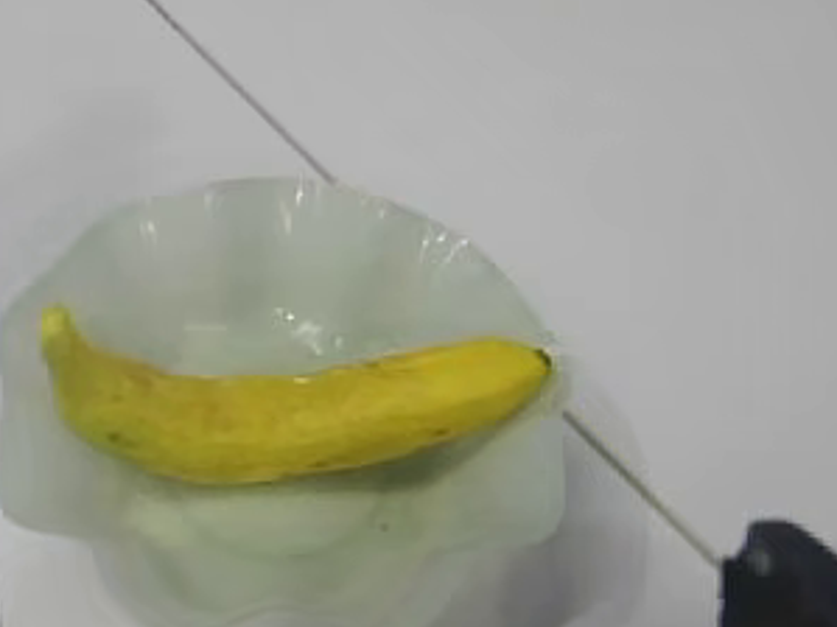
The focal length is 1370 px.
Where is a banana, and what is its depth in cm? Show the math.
Position in the image: (292, 398)
Opposite edges: (54, 392), (498, 423)
Apparent size = √((498 - 54)² + (423 - 392)²) = 445 px
True size ≈ 16.1 cm
Depth = focal length × true size / apparent size = 1370 × 16.1 / 445 = 49.6 cm
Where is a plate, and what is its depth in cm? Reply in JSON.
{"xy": [309, 566], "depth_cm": 49.0}
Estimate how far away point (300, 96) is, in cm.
69.7
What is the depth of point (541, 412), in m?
0.51
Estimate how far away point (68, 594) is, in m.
0.50
